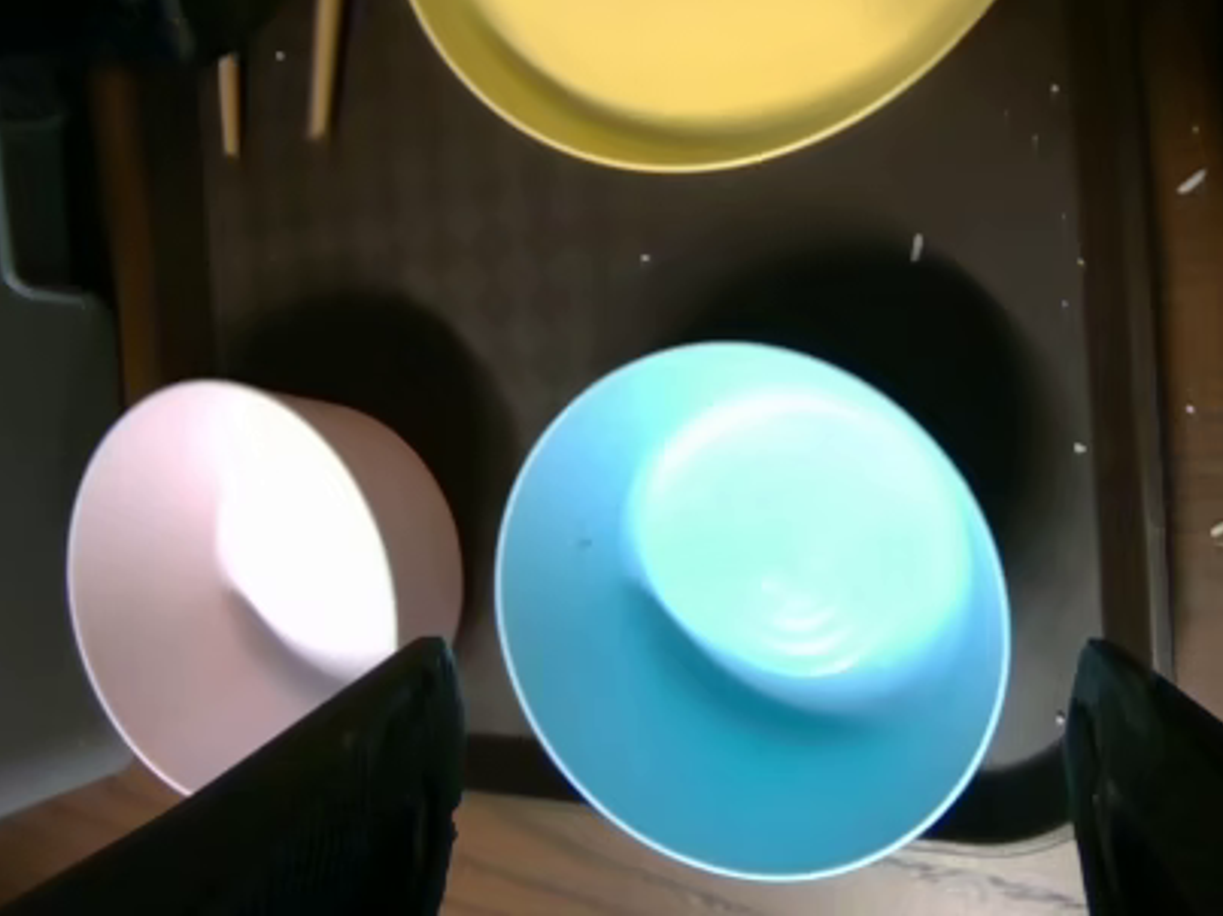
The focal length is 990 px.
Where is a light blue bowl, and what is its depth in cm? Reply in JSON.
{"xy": [757, 617], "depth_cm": 26.3}
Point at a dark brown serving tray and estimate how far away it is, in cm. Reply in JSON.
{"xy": [420, 274], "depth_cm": 29.5}
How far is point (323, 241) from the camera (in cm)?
30.7
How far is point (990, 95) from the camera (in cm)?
23.7
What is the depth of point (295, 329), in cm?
31.2
